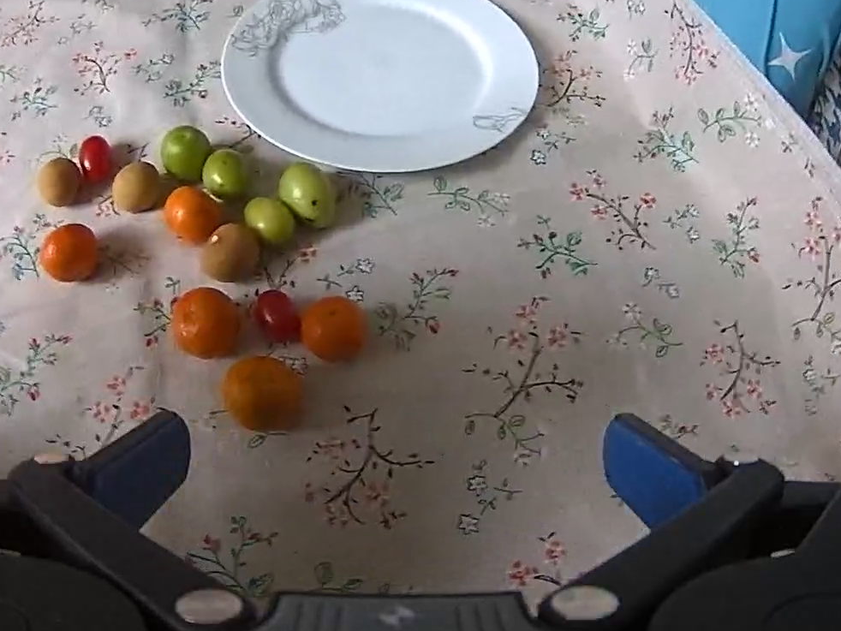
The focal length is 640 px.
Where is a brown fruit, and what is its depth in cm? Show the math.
Position in the image: (230, 255)
Endpoints: (208, 239), (255, 268)
Size in the image = √((255 - 208)² + (268 - 239)²) = 55 px
Actual size ≈ 2.7 cm
Depth = focal length × actual size / size in the image = 640 × 2.7 / 55 = 31.4 cm
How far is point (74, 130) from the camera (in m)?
0.37
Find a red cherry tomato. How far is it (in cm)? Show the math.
Position in the image: (273, 309)
Endpoints: (276, 289), (276, 342)
Size in the image = 342 - 289 = 53 px
Actual size ≈ 2.5 cm
Depth = focal length × actual size / size in the image = 640 × 2.5 / 53 = 30.2 cm
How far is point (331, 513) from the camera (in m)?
0.26
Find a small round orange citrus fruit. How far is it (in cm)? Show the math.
Position in the image: (264, 395)
Endpoints: (222, 393), (302, 393)
Size in the image = 302 - 222 = 80 px
Actual size ≈ 3.5 cm
Depth = focal length × actual size / size in the image = 640 × 3.5 / 80 = 28.0 cm
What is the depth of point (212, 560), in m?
0.24
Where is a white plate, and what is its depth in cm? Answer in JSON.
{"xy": [372, 70], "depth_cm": 40.6}
